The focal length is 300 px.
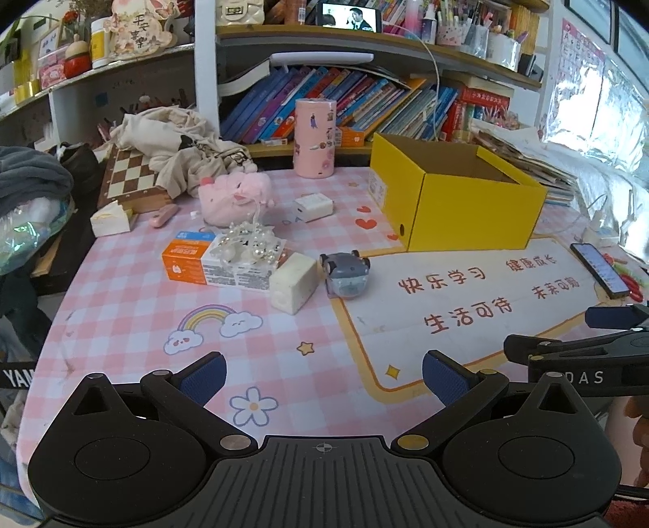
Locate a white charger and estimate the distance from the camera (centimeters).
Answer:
[313, 206], 45.2 centimeters

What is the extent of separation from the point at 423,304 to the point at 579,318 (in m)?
0.26

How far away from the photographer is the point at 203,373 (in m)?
0.11

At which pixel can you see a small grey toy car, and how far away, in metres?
[345,272], 0.299 metres

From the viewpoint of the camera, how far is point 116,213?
407 mm

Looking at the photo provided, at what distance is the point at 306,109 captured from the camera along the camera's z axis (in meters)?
0.51

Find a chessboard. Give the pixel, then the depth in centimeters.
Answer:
[130,179], 44.8 centimeters

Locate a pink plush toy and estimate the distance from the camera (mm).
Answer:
(233, 197), 320 mm

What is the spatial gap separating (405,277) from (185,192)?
0.44 meters

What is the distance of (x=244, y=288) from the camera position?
0.34 metres

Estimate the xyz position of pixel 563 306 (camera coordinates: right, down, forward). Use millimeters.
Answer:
(345, 37, 341)

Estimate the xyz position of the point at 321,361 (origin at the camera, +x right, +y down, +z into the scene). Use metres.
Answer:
(-0.005, 0.074, 0.271)

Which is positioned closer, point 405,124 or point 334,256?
point 334,256

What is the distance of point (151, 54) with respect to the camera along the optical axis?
0.41 metres

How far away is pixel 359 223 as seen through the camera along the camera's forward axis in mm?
468

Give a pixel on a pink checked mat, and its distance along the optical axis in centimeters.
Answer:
[134,325], 28.5 centimeters

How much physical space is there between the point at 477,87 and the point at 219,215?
819 millimetres

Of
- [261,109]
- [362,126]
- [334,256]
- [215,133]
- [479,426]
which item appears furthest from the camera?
[362,126]

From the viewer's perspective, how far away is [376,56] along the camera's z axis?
2.133 ft

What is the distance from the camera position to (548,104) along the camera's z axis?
0.64 m

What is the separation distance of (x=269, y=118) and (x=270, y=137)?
4.8cm

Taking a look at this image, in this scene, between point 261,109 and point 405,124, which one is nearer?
point 261,109

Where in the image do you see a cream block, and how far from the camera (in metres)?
[293, 282], 0.293 metres
